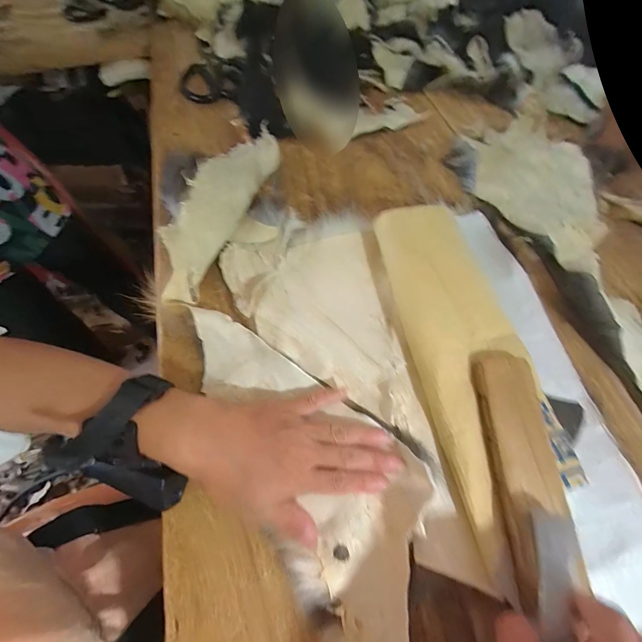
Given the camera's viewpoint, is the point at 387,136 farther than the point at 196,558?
Yes

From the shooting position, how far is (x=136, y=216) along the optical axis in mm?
1407

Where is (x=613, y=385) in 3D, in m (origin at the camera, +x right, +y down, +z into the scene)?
(0.277, 0.061, 0.301)

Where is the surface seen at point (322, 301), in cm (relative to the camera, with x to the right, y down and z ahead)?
(0.1, -2.0, 32.8)

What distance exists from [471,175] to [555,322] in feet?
0.686

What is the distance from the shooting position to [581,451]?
26.6 cm

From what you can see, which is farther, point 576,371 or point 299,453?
point 576,371

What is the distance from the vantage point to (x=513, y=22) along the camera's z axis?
0.505 meters

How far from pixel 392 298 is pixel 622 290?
10.67 inches

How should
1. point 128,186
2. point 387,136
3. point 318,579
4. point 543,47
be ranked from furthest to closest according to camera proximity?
point 128,186 > point 543,47 > point 387,136 > point 318,579

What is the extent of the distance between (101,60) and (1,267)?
18.09 inches

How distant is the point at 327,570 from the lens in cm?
22.3

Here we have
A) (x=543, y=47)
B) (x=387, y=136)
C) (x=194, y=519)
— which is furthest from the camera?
(x=543, y=47)

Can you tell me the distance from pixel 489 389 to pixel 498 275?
130 millimetres

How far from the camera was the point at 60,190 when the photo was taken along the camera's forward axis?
73.2cm

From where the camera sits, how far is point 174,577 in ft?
0.764

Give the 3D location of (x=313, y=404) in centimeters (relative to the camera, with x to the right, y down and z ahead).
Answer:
(-0.7, 7.0, 26.7)

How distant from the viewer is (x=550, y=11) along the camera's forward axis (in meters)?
0.486

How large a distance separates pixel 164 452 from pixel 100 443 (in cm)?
3.8

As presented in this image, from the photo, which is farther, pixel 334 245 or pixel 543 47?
pixel 543 47

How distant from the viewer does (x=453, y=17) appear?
504 millimetres

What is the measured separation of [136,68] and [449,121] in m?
0.602

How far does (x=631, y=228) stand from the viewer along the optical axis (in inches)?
15.33
